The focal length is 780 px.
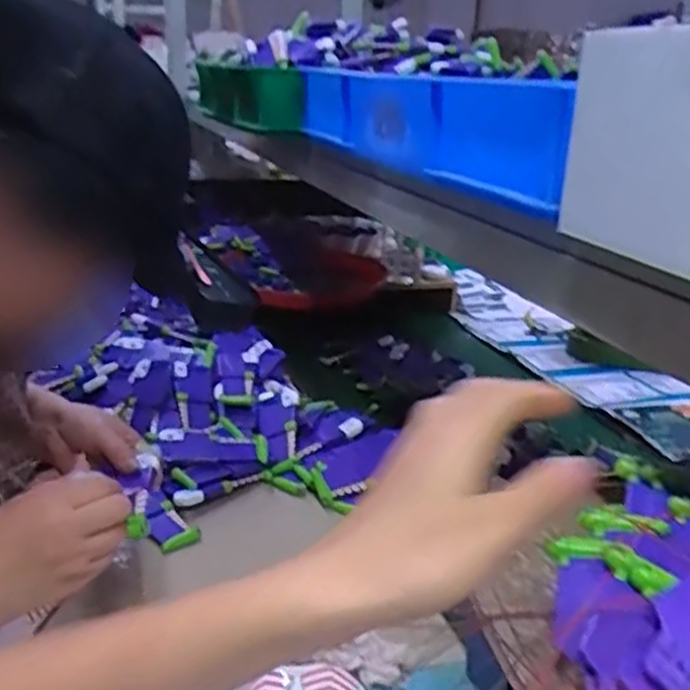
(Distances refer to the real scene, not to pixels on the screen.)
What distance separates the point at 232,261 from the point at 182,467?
628 millimetres

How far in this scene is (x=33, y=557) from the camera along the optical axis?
0.51 metres

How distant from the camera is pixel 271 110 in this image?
95.9cm

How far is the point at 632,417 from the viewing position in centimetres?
105.6

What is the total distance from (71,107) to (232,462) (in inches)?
17.40

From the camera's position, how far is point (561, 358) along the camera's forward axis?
129.4 cm

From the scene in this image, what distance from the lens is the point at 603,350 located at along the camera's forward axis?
131.3cm

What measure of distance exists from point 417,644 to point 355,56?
2.363 feet

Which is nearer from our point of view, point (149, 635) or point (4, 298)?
point (149, 635)

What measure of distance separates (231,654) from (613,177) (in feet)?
1.01

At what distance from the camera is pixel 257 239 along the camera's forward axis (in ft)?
4.91

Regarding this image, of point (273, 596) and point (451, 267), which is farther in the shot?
point (451, 267)

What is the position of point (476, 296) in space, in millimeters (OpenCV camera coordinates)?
(248, -91, 1485)

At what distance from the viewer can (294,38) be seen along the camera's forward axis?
994 mm

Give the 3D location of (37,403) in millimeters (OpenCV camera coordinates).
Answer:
(-292, 55, 748)

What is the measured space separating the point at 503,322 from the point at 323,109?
719mm

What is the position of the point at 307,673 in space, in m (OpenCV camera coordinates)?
(-0.027, 0.238, 0.568)

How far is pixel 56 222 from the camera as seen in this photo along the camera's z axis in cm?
57.3

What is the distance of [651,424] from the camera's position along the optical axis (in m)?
1.04

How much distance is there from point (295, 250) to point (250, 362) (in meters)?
0.55

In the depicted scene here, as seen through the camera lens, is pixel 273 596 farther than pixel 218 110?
No

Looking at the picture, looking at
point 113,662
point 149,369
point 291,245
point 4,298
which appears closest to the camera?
point 113,662

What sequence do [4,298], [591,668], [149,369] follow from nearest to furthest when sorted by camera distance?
[591,668] → [4,298] → [149,369]
